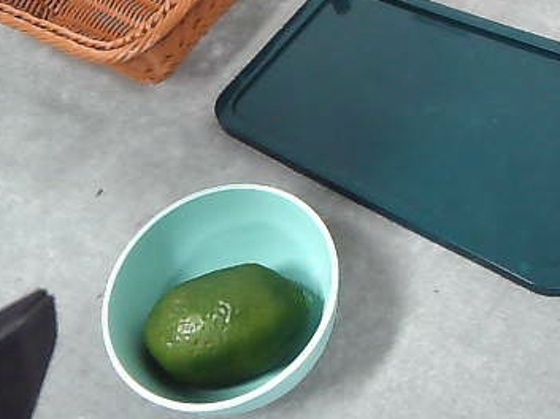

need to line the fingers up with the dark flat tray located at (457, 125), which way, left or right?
right
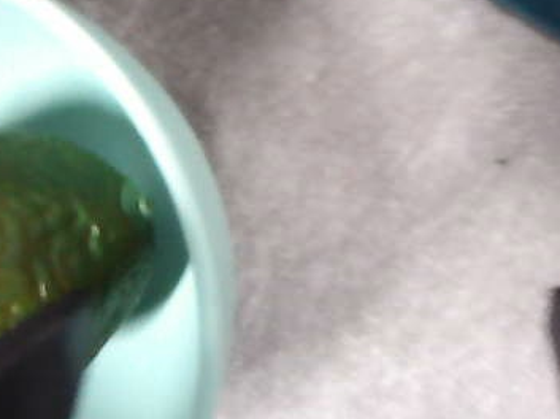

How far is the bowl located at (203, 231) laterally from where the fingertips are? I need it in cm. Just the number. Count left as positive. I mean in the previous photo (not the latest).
+6.5
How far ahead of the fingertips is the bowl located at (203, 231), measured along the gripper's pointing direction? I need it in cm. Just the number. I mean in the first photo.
25.0
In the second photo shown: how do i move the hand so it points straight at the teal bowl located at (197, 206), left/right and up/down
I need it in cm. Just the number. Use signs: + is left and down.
(+1.8, -2.7)
